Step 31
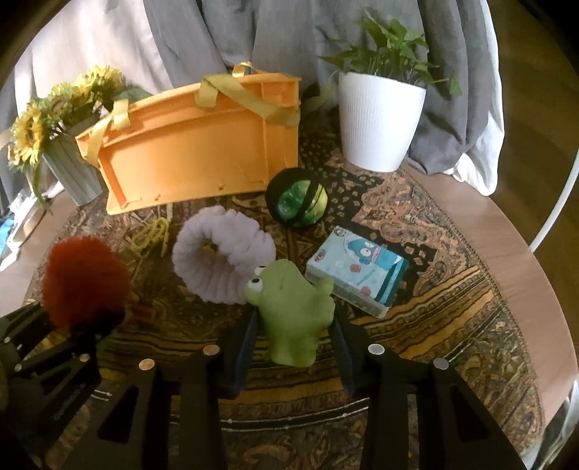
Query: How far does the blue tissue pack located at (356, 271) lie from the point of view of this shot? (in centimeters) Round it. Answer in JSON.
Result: {"estimate_cm": 16}
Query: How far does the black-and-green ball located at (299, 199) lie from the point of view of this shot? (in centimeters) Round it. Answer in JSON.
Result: {"estimate_cm": 20}
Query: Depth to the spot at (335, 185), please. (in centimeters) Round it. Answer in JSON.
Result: {"estimate_cm": 29}
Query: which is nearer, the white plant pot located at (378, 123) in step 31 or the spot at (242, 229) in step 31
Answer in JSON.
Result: {"estimate": "spot at (242, 229) in step 31"}
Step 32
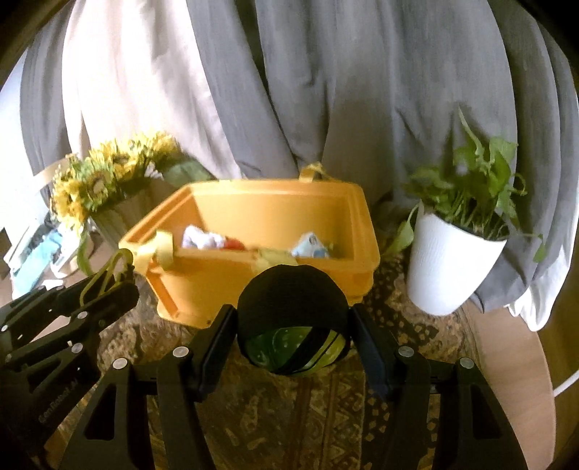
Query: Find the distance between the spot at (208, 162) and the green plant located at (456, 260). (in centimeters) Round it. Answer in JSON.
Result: {"estimate_cm": 45}
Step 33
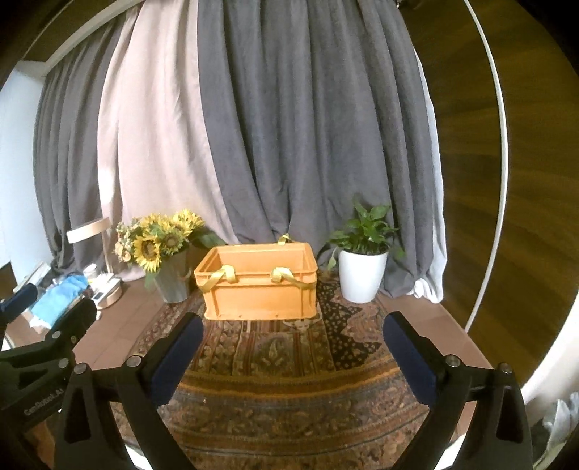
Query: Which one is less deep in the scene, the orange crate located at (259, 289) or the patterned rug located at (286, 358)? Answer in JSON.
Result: {"estimate": "patterned rug"}
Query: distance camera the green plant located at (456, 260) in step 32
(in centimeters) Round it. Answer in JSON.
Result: {"estimate_cm": 21}
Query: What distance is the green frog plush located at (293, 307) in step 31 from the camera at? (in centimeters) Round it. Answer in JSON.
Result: {"estimate_cm": 10}
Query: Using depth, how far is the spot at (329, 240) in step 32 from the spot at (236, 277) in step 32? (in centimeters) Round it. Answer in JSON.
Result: {"estimate_cm": 20}
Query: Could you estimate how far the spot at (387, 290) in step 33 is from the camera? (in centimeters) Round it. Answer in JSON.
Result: {"estimate_cm": 64}
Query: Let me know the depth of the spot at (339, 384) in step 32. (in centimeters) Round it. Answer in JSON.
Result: {"estimate_cm": 22}
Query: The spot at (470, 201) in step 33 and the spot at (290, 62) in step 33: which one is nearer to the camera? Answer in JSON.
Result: {"estimate": "spot at (470, 201) in step 33"}
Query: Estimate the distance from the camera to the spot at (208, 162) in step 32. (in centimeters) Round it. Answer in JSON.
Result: {"estimate_cm": 40}
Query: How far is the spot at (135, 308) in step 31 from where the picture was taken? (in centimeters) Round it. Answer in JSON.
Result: {"estimate_cm": 16}
